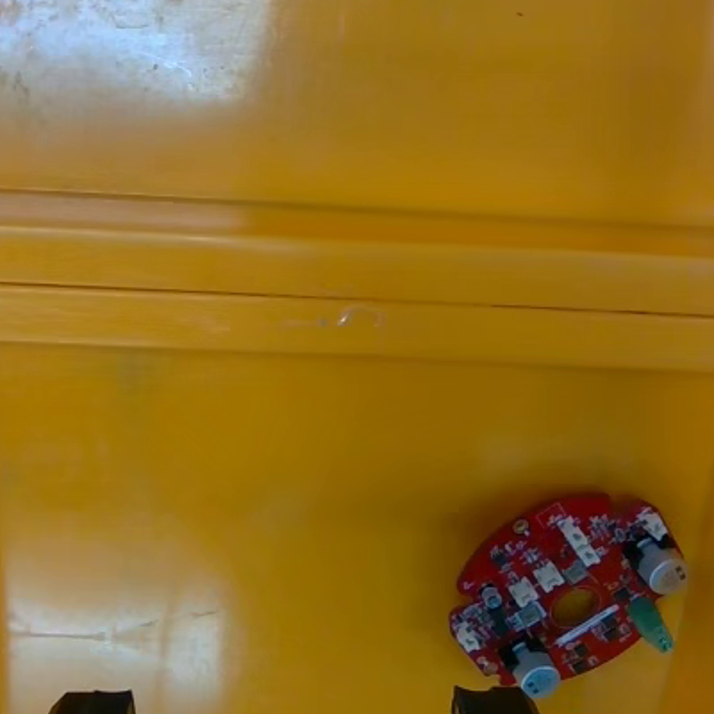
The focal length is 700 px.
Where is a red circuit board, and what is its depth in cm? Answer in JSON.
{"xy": [538, 570], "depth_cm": 26.1}
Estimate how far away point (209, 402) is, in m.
0.254
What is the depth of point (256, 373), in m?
0.251
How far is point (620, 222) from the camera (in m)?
0.240
